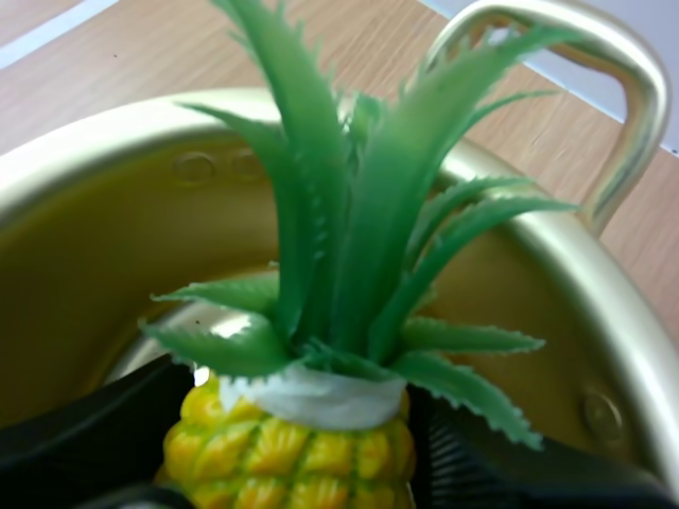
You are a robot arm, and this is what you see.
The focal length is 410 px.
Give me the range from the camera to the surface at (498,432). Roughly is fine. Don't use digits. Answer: eight centimetres
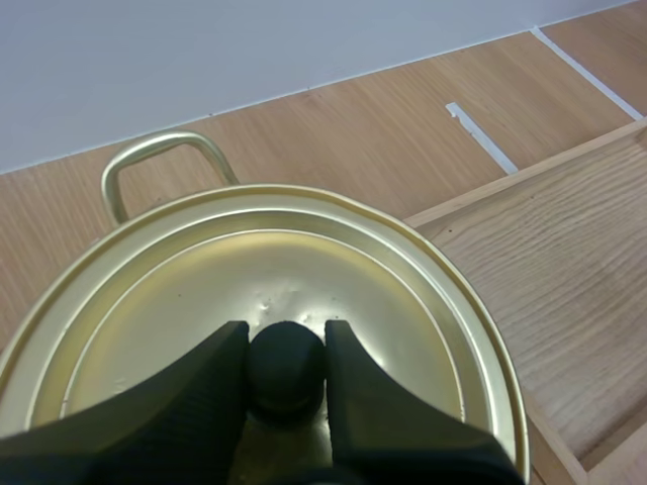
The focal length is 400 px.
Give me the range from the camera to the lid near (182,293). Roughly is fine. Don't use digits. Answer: fourteen centimetres
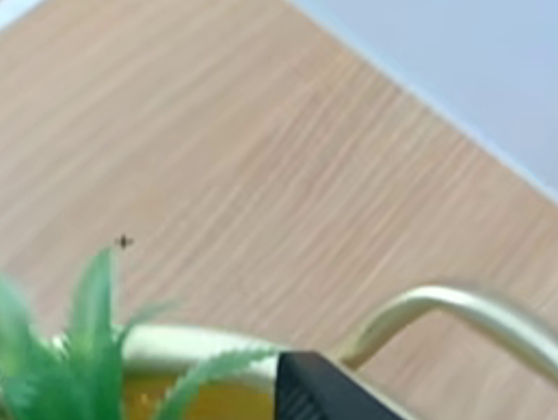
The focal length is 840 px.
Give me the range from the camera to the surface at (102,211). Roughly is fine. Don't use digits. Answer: twenty-seven centimetres
